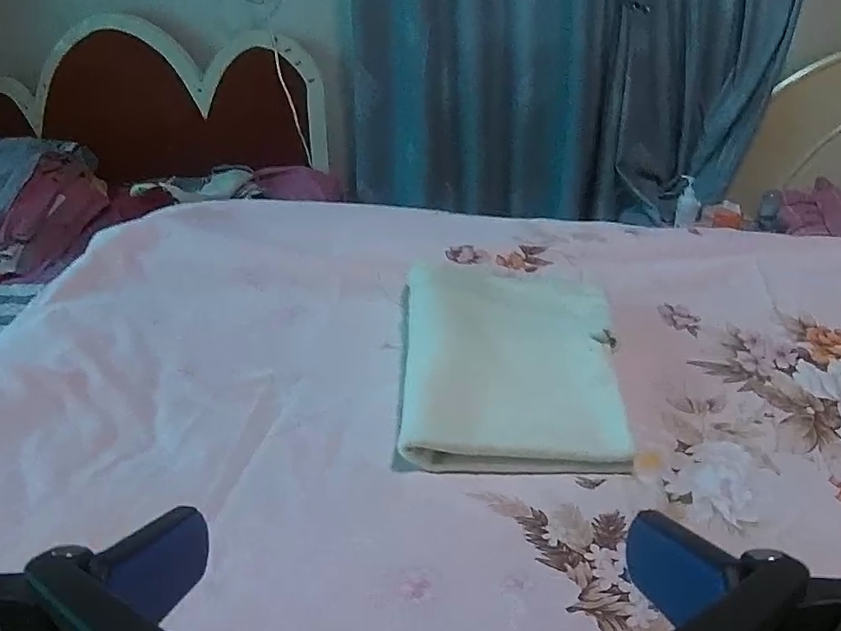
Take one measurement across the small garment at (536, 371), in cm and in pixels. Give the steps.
True size ≈ 17.1 cm
Edges: (406, 366), (616, 375)
Apparent size = √((616 - 406)² + (375 - 366)²) = 210 px
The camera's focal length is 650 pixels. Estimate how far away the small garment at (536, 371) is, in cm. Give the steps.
Depth = focal length × true size / apparent size = 650 × 17.1 / 210 = 52.9 cm
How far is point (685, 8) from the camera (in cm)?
153.5
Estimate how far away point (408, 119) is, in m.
1.78
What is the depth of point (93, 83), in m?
1.79
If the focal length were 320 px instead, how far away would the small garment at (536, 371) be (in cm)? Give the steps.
Depth = focal length × true size / apparent size = 320 × 17.1 / 210 = 26.1 cm
